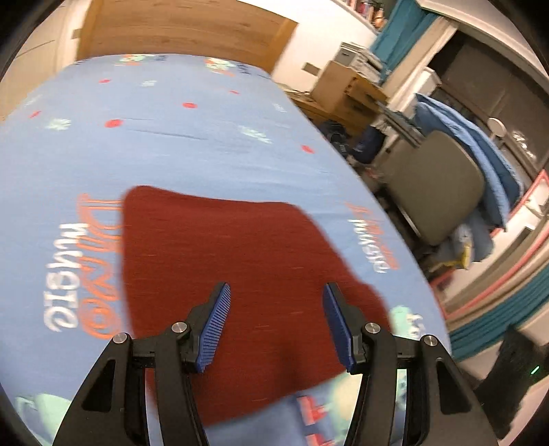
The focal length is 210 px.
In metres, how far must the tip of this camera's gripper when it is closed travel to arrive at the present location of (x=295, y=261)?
0.214

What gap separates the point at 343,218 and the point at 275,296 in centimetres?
30.2

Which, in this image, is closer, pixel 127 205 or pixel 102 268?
pixel 102 268

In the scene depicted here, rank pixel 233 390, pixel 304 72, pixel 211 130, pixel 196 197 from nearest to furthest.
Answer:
1. pixel 233 390
2. pixel 196 197
3. pixel 211 130
4. pixel 304 72

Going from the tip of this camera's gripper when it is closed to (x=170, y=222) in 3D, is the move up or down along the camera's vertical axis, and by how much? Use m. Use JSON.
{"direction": "up", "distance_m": 0.046}

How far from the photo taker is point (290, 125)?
74.8 cm

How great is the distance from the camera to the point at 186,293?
9.41 inches

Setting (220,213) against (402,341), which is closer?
(402,341)

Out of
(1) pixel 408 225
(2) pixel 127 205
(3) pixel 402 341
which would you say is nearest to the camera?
(3) pixel 402 341

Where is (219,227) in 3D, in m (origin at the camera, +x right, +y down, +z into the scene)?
(-0.086, -0.002, 0.321)

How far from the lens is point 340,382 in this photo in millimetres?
249

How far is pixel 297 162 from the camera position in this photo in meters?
0.574

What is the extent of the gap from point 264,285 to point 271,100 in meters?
0.906

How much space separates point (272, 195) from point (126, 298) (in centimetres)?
33.5

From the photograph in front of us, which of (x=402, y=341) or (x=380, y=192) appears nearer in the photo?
(x=402, y=341)

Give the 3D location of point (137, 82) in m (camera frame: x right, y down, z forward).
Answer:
(-0.535, -0.574, 0.542)

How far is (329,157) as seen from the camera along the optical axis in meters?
0.708

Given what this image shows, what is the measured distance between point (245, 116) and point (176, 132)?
28.5 centimetres

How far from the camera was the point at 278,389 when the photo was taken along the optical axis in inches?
8.21

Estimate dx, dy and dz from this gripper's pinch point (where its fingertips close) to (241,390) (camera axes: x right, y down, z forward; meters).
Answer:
(-0.039, 0.152, 0.060)

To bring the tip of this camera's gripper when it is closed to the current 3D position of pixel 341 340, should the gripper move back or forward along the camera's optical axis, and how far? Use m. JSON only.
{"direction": "back", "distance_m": 0.050}

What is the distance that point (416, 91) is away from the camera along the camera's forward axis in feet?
4.260

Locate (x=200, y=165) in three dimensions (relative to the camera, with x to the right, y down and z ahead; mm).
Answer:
(-153, -132, 406)

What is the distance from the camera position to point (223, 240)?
30.9 centimetres

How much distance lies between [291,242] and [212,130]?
0.376 meters

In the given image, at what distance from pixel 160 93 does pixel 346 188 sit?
2.313 ft

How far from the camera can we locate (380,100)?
1.347 meters
